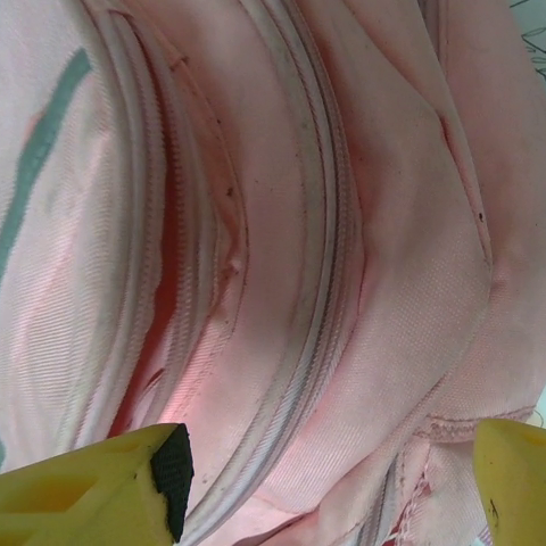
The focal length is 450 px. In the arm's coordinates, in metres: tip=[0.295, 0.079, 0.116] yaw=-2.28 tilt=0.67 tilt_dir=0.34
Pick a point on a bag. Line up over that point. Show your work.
Bag: at (274, 226)
Where the gripper would land: (405, 385)
Gap right in the picture: about -0.028 m
Gap up in the picture: about 0.045 m
Picture right, in the arm's axes = (cos(yaw), sin(yaw)) = (cos(-2.28), sin(-2.28)) = (-0.651, -0.759)
Picture up, in the arm's axes = (-sin(yaw), cos(yaw)) = (0.759, -0.651)
Move = gap right * picture right + gap up * picture up = -0.028 * (-0.651, -0.759) + 0.045 * (0.759, -0.651) = (0.052, -0.008) m
Goal = tip + move = (0.295, 0.079) + (0.052, -0.008) = (0.347, 0.071) m
Length of the move = sqrt(0.052^2 + (-0.008)^2) = 0.053 m
Lined up to begin with (within 0.02 m)? 0.053 >= 0.02, so no
